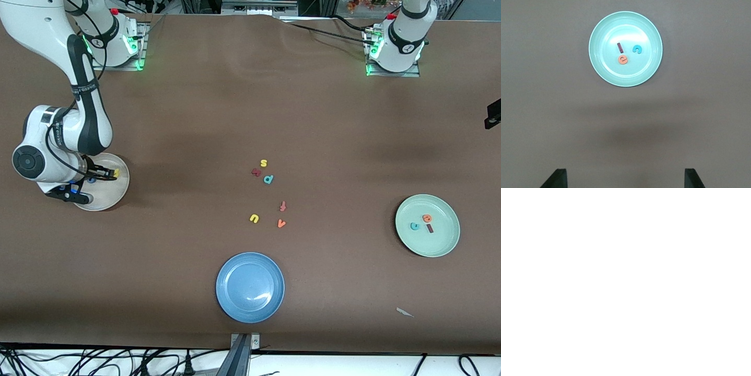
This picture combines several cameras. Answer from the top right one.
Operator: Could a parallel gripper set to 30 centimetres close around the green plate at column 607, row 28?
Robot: yes
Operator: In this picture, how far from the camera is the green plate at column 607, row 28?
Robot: Close to 537 millimetres.
